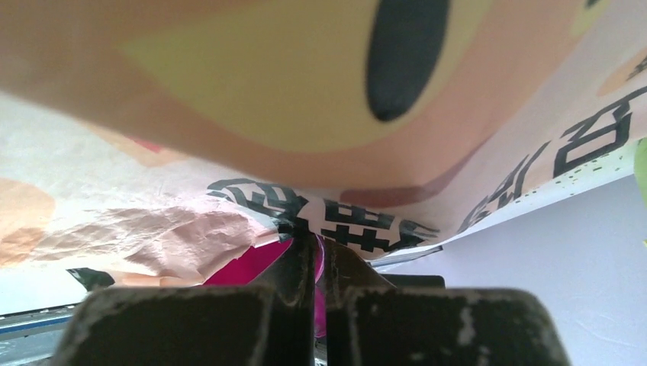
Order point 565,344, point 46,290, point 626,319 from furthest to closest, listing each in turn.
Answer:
point 565,344 → point 626,319 → point 46,290

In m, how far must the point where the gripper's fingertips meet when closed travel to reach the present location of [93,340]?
0.121

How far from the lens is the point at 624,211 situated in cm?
48.2

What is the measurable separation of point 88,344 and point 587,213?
655 millimetres

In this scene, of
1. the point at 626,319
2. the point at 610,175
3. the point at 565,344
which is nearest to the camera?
the point at 610,175

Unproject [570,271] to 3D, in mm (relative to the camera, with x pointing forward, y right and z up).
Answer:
(533, 403, -142)

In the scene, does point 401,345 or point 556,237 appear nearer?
point 401,345

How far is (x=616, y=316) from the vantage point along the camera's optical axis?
48.9 centimetres

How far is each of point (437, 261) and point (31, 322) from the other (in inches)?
26.55

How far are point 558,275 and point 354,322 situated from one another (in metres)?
0.658

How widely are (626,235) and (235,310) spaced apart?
2.103 feet

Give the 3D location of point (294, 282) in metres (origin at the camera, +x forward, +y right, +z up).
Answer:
(0.077, -0.007, -0.023)

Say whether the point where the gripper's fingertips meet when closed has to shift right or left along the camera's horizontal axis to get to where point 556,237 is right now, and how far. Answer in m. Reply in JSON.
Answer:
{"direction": "right", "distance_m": 0.392}

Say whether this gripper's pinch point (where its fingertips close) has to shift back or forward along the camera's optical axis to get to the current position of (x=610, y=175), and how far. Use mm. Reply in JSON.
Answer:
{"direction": "forward", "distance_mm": 246}

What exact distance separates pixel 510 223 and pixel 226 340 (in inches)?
26.63

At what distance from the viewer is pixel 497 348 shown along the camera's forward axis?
0.030 meters

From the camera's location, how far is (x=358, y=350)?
0.031 meters

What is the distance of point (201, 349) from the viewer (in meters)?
0.030

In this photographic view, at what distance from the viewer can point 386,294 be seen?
3.4 cm

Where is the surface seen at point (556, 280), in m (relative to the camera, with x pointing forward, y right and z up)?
(0.548, 0.391, -0.161)

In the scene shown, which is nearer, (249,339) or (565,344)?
(249,339)

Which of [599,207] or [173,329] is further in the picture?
[599,207]

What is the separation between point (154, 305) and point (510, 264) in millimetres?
691

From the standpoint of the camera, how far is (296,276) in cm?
8.1

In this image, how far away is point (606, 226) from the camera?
1.635ft

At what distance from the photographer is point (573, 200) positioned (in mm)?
527

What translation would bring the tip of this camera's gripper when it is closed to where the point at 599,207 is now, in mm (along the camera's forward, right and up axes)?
(354, 427, -18)
